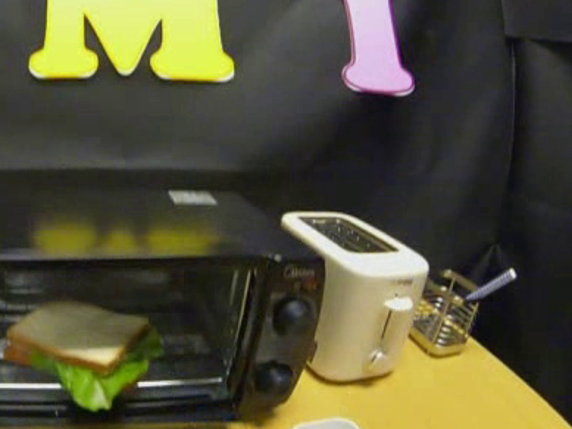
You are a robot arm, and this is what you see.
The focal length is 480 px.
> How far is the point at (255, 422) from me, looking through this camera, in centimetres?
40.2 cm.
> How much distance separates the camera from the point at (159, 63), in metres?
0.699 m.
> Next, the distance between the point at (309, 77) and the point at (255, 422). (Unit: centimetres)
63.1 cm.
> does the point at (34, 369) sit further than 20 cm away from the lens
Yes.
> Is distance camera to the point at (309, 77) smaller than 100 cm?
Yes.
